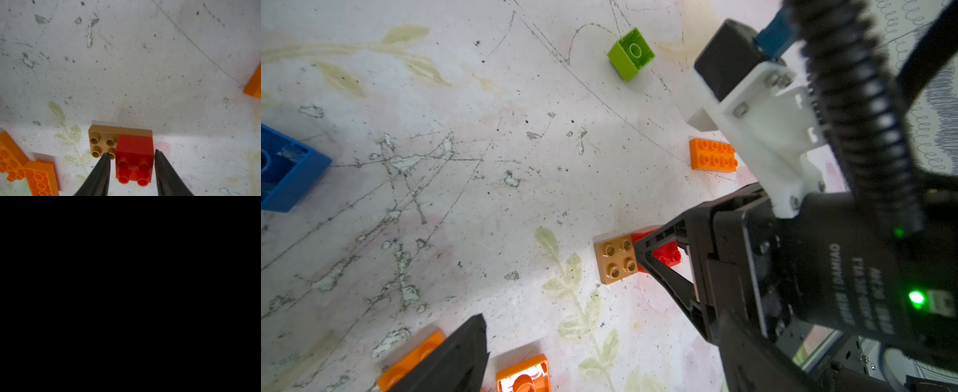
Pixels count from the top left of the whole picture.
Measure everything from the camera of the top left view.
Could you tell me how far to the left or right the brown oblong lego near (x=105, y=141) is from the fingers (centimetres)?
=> Left: 3 cm
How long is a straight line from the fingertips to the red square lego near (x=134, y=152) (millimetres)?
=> 10 mm
